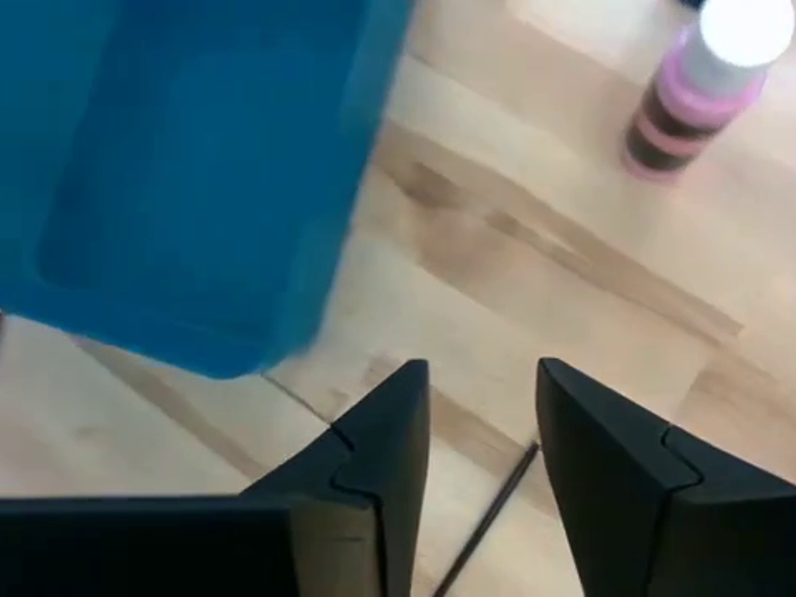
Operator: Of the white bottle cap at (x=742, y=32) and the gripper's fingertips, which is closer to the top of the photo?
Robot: the white bottle cap at (x=742, y=32)
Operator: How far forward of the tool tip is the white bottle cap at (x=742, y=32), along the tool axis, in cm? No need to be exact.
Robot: about 8 cm
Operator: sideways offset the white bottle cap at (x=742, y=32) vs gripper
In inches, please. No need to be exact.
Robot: 3 in right
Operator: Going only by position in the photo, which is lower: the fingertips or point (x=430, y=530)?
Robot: point (x=430, y=530)
